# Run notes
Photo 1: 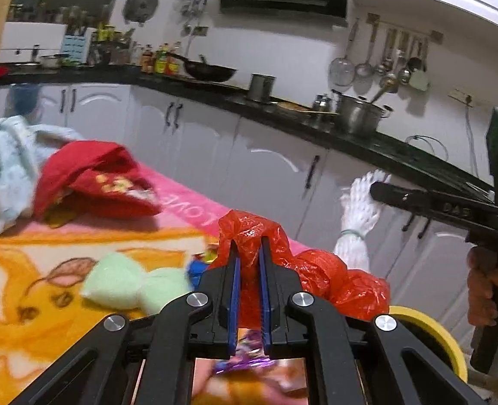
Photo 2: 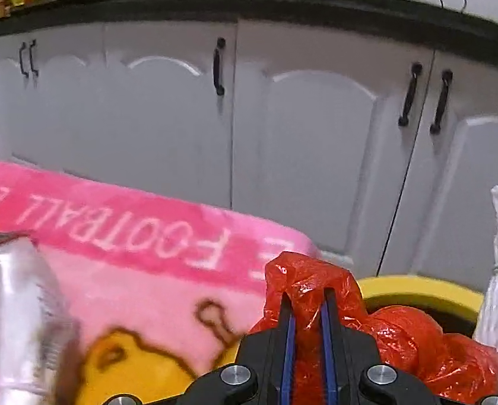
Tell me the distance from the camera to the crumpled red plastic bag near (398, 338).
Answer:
121 millimeters
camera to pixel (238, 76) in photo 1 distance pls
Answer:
1596 millimeters
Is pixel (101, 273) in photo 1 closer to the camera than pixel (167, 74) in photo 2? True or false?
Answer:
True
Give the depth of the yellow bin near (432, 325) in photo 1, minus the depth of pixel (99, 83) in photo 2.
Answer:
-495 millimeters
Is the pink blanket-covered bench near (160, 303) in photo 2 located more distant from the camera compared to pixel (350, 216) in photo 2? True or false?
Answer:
False
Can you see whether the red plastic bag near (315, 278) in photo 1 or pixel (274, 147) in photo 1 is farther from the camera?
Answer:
Pixel (274, 147) in photo 1
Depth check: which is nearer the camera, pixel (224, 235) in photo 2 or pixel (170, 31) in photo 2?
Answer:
Pixel (224, 235) in photo 2
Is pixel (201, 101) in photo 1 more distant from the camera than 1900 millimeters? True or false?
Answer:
False
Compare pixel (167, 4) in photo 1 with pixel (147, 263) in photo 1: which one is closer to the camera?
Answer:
Pixel (147, 263) in photo 1
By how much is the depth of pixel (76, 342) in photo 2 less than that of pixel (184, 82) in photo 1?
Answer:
1010 millimeters
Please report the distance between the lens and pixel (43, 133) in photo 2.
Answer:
1147 millimeters
